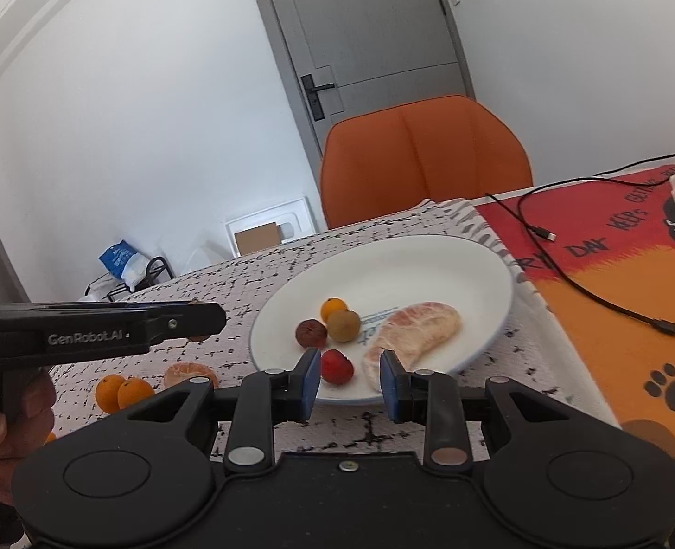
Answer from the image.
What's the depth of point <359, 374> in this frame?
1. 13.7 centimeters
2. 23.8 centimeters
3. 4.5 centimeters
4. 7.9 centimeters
2
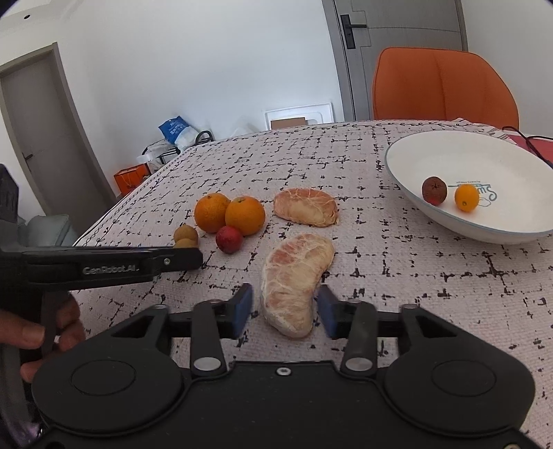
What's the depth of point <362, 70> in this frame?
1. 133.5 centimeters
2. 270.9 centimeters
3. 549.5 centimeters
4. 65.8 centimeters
1
